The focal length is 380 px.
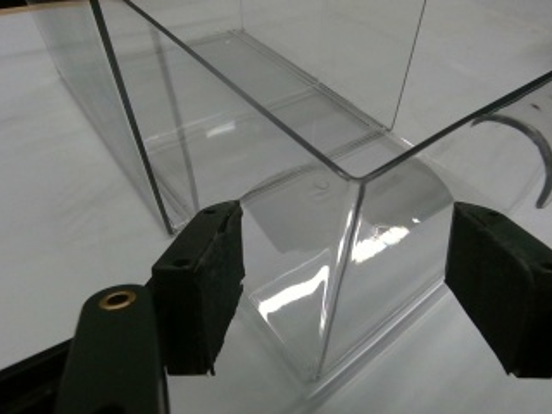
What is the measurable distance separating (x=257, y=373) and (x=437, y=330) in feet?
0.244

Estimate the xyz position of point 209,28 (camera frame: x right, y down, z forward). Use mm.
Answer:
(-58, -158, 336)

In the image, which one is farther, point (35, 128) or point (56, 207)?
point (35, 128)

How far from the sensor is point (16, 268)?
0.173 metres

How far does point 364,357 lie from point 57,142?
0.212m

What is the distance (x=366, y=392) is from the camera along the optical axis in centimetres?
13.4

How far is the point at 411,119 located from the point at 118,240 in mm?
189

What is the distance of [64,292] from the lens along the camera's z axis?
165mm

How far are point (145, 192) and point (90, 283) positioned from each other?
5.2cm

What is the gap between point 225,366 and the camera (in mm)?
142

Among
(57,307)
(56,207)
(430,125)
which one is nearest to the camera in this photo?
(57,307)

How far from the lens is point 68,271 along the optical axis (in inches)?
6.77

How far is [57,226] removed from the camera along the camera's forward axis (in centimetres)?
19.0

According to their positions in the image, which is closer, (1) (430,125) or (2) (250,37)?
(1) (430,125)

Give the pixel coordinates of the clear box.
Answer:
[323, 173]

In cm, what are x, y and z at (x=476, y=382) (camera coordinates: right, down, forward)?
(7.6, 6.7, 13.5)

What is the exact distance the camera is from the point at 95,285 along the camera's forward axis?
0.167 meters

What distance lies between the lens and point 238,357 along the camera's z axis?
144mm
